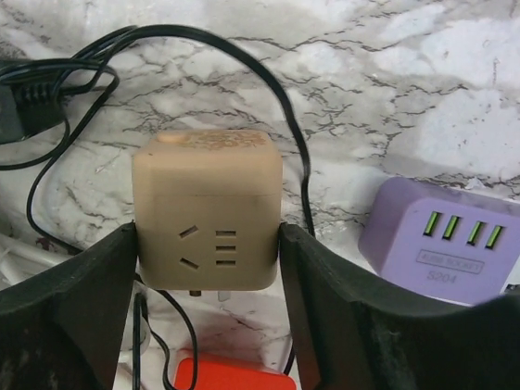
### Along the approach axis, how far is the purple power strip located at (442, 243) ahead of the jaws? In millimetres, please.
7 mm

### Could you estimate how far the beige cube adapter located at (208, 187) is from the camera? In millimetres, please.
127 mm

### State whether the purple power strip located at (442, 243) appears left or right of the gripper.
right

